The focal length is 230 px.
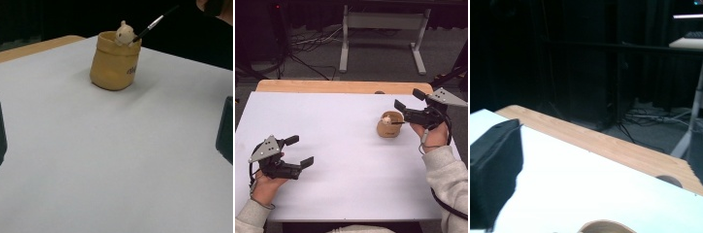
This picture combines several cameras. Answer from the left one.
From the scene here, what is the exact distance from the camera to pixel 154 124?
319 mm

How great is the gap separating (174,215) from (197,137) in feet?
0.427

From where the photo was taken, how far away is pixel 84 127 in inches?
11.40

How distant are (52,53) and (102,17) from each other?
2.229 ft

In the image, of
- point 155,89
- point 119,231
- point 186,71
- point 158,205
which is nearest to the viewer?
point 119,231

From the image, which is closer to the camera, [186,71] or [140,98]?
[140,98]

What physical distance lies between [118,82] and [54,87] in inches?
4.09

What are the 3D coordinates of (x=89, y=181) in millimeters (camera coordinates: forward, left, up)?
(218, 26, -62)

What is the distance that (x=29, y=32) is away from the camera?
2377mm

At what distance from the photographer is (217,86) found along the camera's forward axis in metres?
0.468

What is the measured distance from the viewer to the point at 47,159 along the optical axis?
0.233 metres

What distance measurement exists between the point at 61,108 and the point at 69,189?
142mm

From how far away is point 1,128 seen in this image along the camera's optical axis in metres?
0.084

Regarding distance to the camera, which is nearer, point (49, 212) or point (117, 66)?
point (49, 212)

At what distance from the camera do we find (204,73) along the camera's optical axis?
522 millimetres

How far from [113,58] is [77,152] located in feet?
0.561

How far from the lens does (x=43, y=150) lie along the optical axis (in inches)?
9.54

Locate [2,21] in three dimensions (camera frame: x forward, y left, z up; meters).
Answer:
(2.099, 1.081, 0.911)

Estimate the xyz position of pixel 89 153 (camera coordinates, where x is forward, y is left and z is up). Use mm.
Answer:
(252, 30, -40)

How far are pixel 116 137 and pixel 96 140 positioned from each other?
0.085ft

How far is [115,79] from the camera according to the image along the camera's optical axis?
372mm

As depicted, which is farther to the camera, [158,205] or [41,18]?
[41,18]

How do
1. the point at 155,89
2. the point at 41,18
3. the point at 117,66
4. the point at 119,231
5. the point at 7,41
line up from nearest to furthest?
the point at 119,231, the point at 117,66, the point at 155,89, the point at 41,18, the point at 7,41
